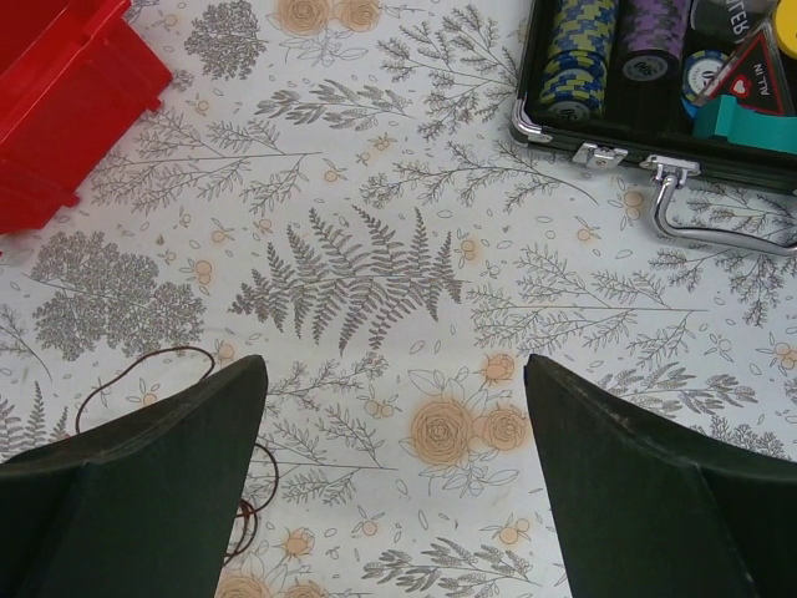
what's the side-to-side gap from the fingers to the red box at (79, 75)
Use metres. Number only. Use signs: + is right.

-0.187

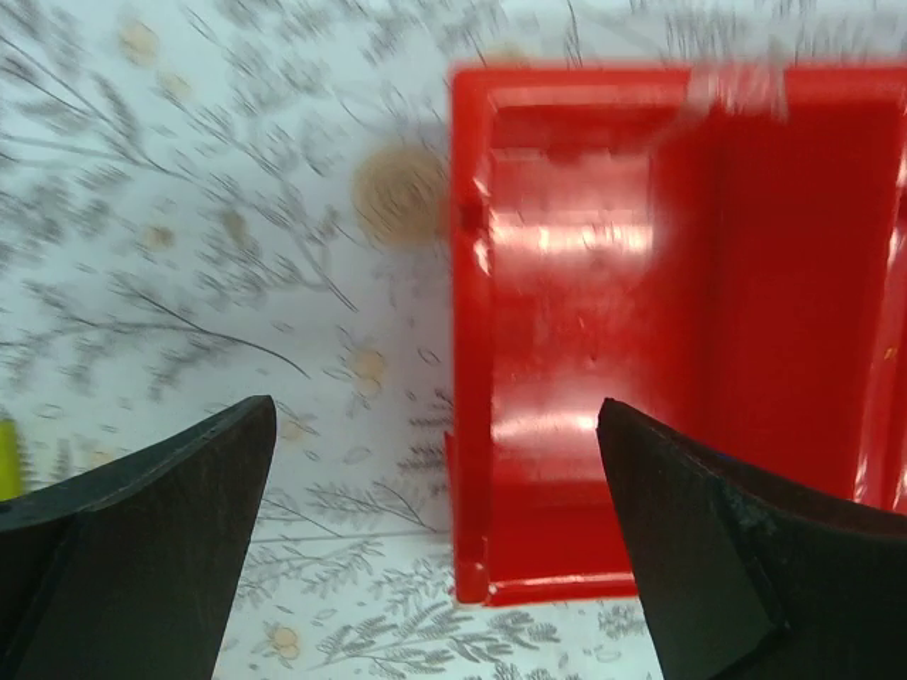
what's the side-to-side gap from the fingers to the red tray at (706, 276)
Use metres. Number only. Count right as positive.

0.105

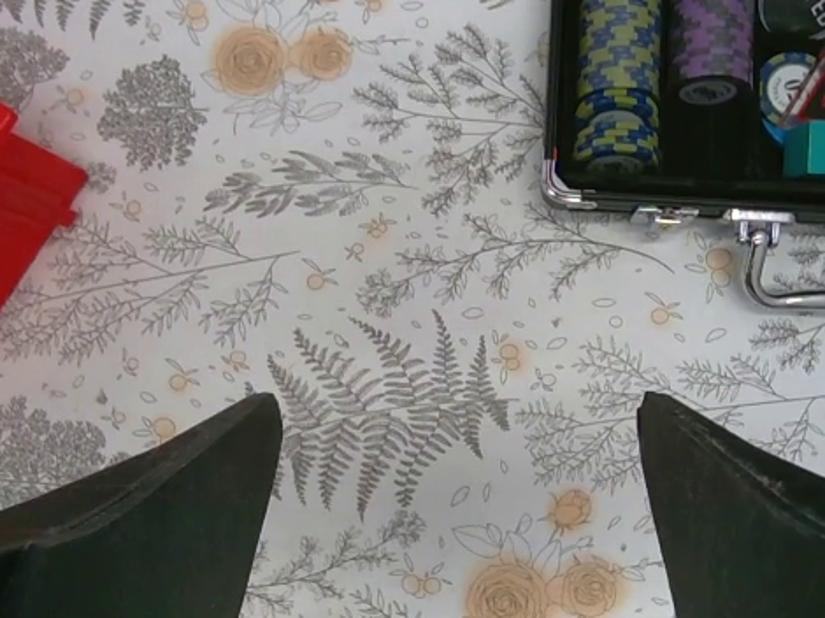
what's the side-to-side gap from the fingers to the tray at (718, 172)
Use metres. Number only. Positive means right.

0.122

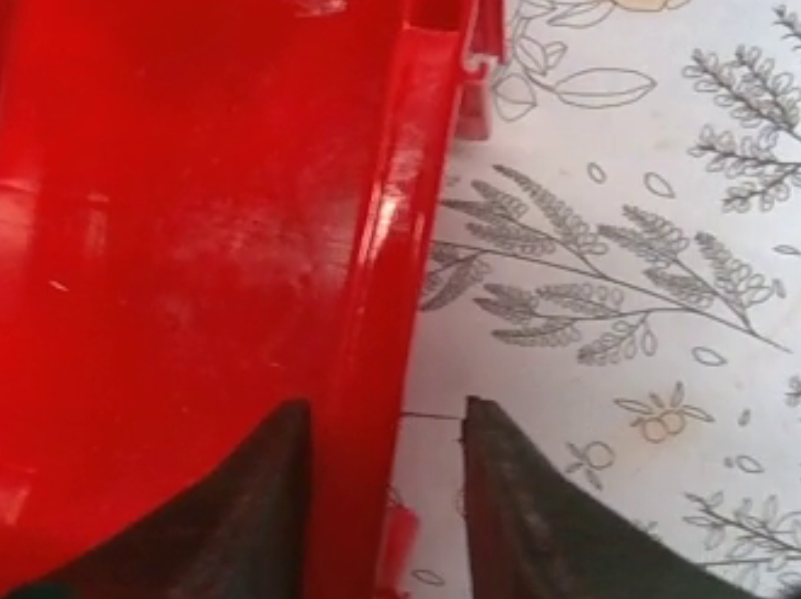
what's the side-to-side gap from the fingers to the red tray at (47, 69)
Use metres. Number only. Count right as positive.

-0.074

